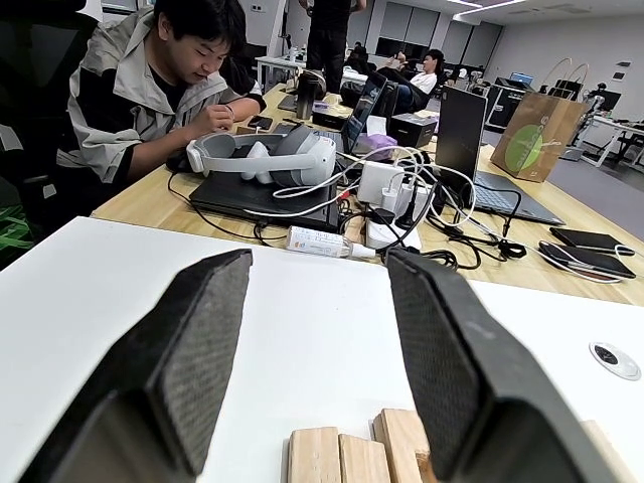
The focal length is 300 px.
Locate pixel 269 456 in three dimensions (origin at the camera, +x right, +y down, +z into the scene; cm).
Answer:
(-3.9, 15.9, 23.4)

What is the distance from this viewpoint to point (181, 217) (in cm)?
50.6

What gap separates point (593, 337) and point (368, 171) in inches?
16.79

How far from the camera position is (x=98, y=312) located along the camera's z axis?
0.315 m

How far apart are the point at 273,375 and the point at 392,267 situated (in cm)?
23.7

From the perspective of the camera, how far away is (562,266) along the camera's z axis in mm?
585

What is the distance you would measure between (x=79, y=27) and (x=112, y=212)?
0.981m

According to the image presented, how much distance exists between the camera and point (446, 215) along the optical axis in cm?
70.7

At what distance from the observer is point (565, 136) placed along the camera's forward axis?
1.039m

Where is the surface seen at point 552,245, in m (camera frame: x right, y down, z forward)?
(0.484, -0.008, 0.636)

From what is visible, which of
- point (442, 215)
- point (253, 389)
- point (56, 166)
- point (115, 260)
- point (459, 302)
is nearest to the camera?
point (459, 302)

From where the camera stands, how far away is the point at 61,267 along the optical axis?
14.05 inches

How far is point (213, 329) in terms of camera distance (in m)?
0.072

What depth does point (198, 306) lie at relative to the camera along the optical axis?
0.065m

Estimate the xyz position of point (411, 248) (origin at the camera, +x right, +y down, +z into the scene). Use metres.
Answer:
(0.145, -0.002, 0.485)

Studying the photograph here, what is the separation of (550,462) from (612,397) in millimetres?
436

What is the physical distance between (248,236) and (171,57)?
0.660m

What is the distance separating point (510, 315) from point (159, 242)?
0.502m

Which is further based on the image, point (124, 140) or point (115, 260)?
point (124, 140)

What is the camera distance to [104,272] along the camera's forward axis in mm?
363

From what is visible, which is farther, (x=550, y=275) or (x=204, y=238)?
(x=550, y=275)

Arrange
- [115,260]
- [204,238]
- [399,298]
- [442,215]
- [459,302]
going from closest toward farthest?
1. [459,302]
2. [399,298]
3. [115,260]
4. [204,238]
5. [442,215]

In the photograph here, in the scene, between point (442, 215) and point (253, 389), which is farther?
point (442, 215)
